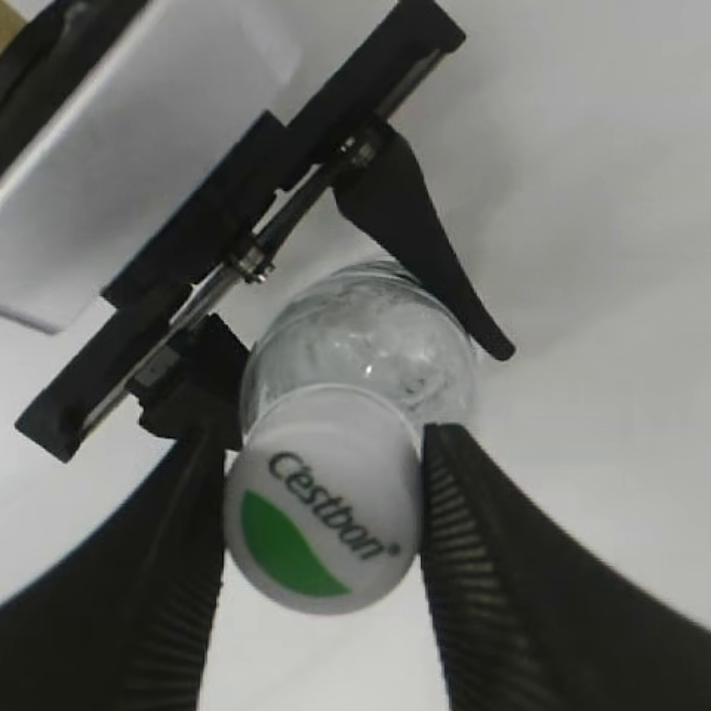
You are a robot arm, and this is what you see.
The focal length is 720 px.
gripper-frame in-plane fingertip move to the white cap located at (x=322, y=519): left by 1 millimeter / down by 2 millimeters
